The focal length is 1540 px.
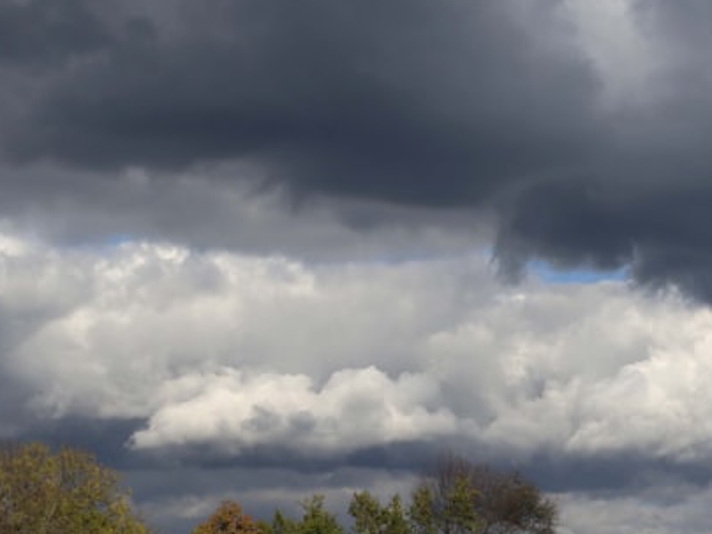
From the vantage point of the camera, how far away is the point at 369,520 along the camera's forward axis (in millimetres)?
71177

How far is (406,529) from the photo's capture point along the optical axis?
239ft

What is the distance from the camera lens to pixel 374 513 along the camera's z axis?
71.5 metres

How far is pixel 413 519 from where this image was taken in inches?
2943
